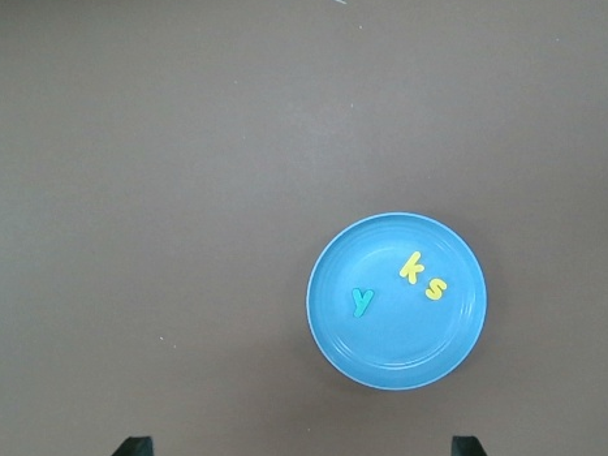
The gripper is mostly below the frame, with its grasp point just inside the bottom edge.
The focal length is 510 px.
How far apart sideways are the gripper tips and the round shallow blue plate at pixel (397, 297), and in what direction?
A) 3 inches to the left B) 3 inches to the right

B)

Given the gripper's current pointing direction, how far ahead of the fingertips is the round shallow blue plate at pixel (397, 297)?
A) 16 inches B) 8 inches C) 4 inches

A)

